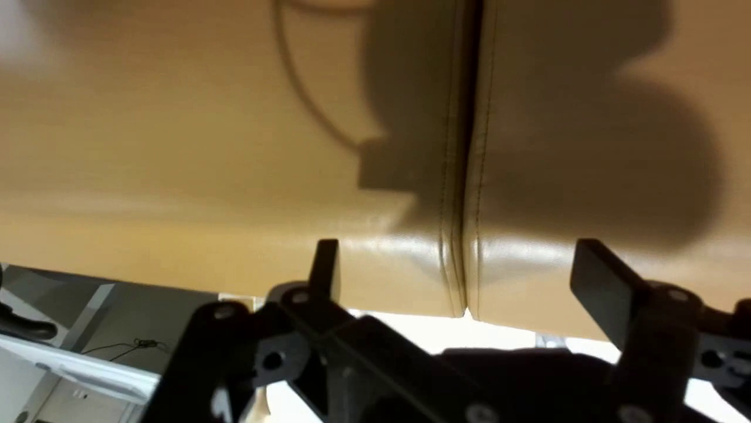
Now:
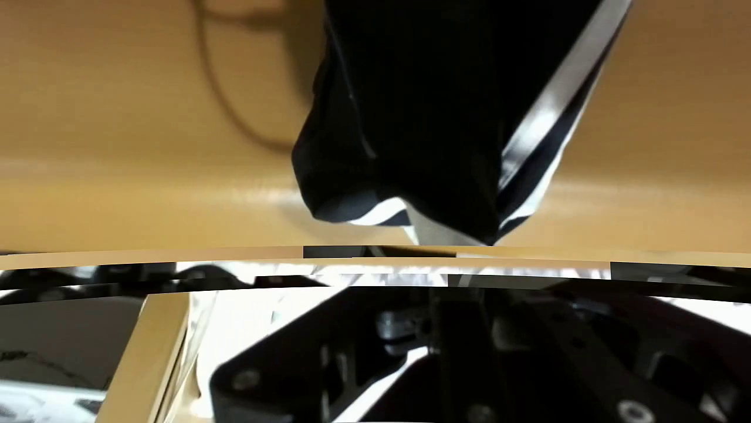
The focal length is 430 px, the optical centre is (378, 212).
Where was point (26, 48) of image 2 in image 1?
[67, 99]
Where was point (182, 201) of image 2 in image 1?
[194, 245]
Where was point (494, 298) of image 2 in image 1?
on the gripper
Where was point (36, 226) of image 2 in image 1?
[89, 259]
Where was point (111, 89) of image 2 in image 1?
[130, 135]
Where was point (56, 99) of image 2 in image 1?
[86, 146]
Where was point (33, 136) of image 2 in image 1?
[66, 182]
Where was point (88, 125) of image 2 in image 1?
[109, 171]
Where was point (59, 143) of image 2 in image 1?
[86, 189]
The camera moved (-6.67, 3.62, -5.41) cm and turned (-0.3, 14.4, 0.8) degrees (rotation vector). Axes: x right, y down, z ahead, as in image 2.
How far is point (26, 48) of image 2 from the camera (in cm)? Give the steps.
Same point in image 1: (67, 99)
Lens distortion: small
Corrected for the turn = (67, 99) rotated by (0.3, -14.4, -0.8) degrees = (-143, 72)
Parallax in x = -143 - 26 = -169 px
Pixels from centre = -143 - 378 = -521 px
Depth = (focal length × move right - pixels from centre × move ahead) / parallax = (430 × (-6.67) - (-521) × (-5.41)) / (-169) = (-2868.1 - 2818.61) / (-169) = -5686.71 / (-169) = 33.6 cm
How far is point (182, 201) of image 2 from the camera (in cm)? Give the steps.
Same point in image 1: (194, 245)
Lens distortion: small
Corrected for the turn = (194, 245) rotated by (0.3, -14.4, -0.8) degrees = (48, 252)
Parallax in x = 48 - 182 = -134 px
Pixels from centre = 48 - 378 = -330 px
Depth = (focal length × move right - pixels from centre × move ahead) / parallax = (430 × (-6.67) - (-330) × (-5.41)) / (-134) = (-2868.1 - 1785.3) / (-134) = -4653.4 / (-134) = 34.7 cm
